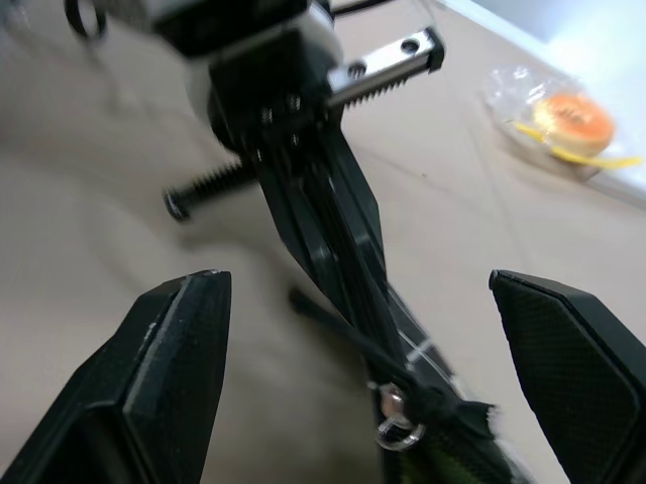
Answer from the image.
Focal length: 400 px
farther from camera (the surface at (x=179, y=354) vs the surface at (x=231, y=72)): surface at (x=231, y=72)
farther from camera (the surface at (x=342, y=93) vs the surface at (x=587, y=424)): surface at (x=342, y=93)
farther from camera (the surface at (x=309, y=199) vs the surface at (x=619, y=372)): surface at (x=309, y=199)
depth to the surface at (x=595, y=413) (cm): 6.5
